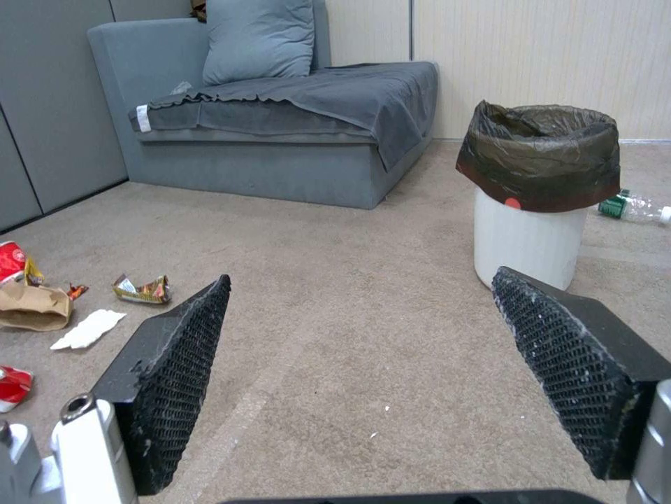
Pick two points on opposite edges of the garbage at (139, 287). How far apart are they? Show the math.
True span ~ 14.1 cm
Edge pixels: (113, 287), (169, 289)
Span in the image = sqrt((169 - 113)**2 + (289 - 287)**2) = 56 px
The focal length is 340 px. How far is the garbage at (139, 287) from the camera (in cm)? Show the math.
Depth = focal length * true span / span in the image = 340 * 14.1 / 56 = 85.6 cm
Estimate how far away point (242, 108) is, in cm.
123.2
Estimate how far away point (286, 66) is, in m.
1.590
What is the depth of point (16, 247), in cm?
103.0
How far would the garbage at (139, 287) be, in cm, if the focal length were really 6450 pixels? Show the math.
Depth = focal length * true span / span in the image = 6450 * 14.1 / 56 = 1624.0 cm
